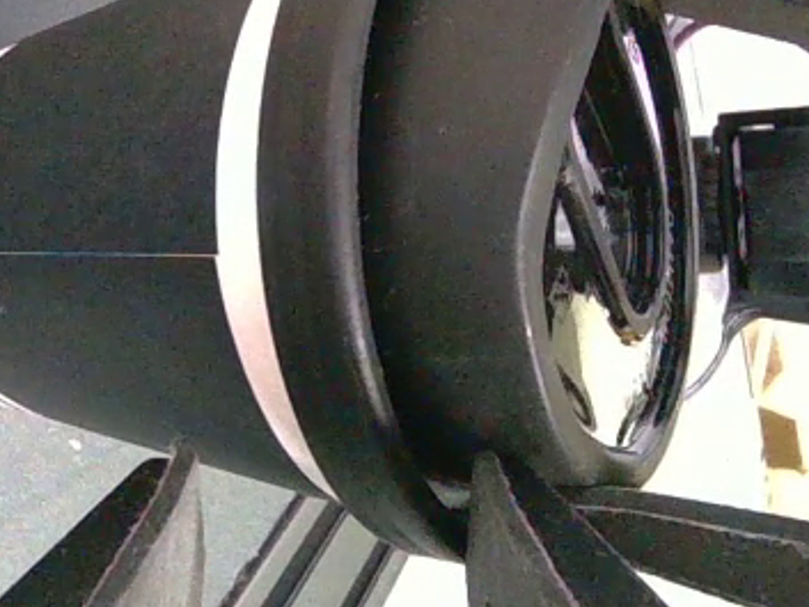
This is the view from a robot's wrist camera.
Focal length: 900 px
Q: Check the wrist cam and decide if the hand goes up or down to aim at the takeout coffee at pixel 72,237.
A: Up.
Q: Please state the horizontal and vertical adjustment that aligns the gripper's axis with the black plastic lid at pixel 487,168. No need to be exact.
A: 13 mm right, 39 mm up.
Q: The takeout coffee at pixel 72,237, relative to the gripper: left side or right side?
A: Left.
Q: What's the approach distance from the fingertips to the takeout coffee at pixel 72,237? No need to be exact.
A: 18 mm.
